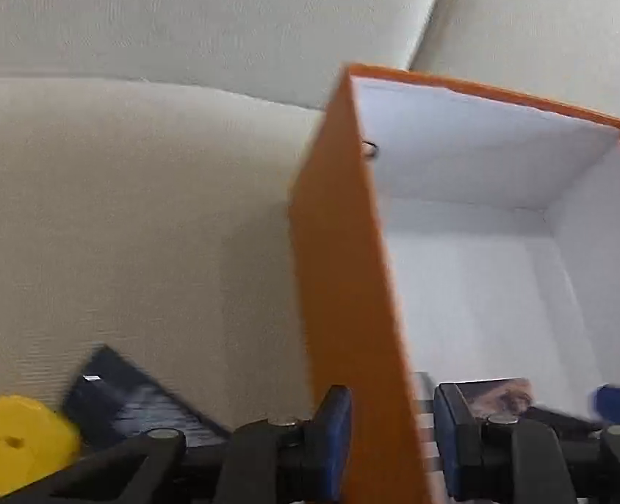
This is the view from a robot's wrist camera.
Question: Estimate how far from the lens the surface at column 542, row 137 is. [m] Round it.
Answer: 0.33m

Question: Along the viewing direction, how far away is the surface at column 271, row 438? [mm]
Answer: 94mm

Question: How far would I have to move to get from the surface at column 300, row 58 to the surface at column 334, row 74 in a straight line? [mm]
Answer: 35mm

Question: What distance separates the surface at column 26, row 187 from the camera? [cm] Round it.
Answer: 31cm

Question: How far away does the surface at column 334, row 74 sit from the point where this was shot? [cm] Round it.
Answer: 46cm

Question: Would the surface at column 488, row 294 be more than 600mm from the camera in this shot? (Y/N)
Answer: N

